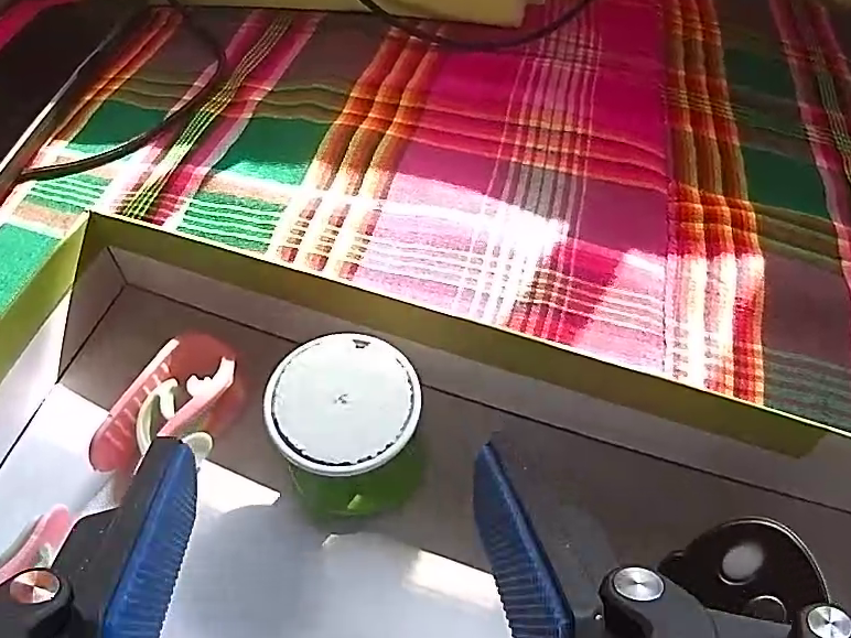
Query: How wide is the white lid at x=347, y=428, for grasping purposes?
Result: It's about 3.4 cm across.
